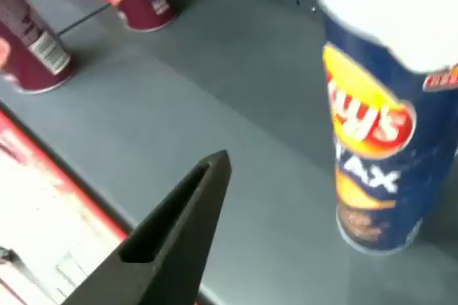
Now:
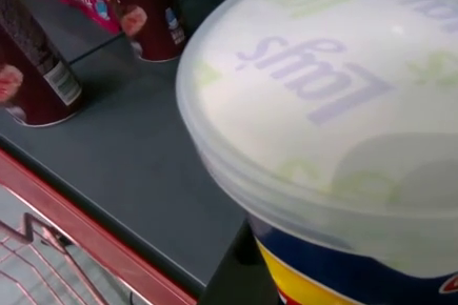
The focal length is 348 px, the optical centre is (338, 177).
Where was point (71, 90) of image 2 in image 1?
[58, 59]
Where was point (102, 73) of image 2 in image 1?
[92, 41]
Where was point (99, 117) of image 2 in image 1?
[86, 85]
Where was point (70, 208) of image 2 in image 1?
[54, 170]
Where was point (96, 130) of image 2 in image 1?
[82, 98]
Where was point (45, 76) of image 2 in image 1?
[31, 47]
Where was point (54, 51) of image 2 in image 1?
[38, 22]
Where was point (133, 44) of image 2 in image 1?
[118, 13]
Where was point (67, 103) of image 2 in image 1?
[56, 71]
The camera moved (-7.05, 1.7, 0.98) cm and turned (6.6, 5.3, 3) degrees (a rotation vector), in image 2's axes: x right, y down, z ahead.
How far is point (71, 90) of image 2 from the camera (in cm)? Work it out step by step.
Match in image 1: (58, 59)
Lens distortion: too large to triangulate
Depth by eye ≈ 32.3 cm
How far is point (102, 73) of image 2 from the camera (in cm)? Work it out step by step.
Match in image 1: (92, 41)
Lens distortion: small
Without the rotation = (92, 41) rotated by (-6.6, -5.3, -3) degrees = (45, 91)
Parallax in x = 45 - 102 = -57 px
Pixels from centre = 45 - 338 = -293 px
Depth = (focal length × move right - pixels from centre × move ahead) / parallax = (348 × (-7.05) - (-293) × 0.98) / (-57) = (-2453.4 - (-287.14)) / (-57) = -2166.26 / (-57) = 38.0 cm
